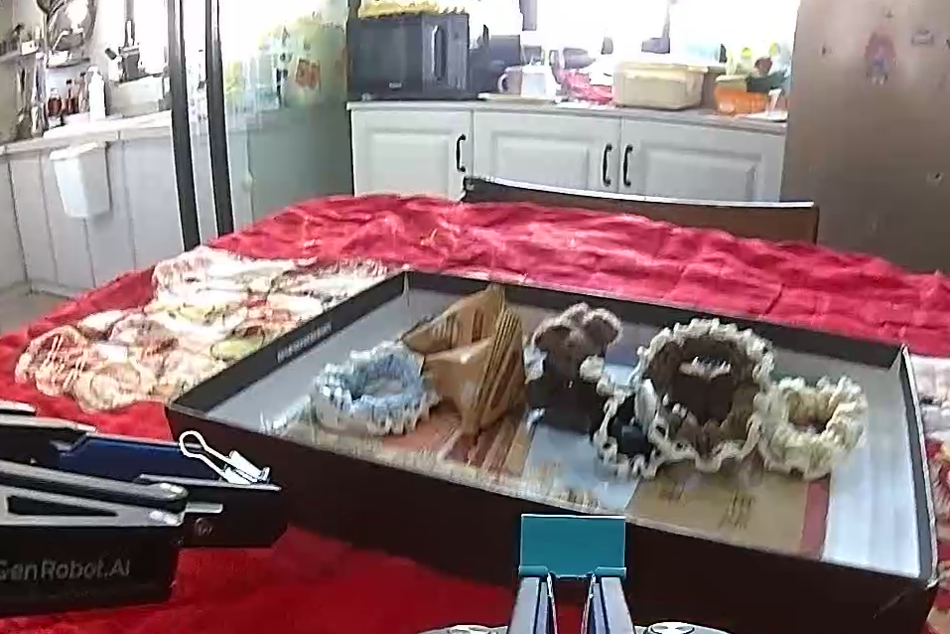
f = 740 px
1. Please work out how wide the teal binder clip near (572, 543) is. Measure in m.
0.015 m
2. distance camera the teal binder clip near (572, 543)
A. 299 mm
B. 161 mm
B.
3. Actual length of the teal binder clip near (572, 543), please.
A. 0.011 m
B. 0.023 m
B.
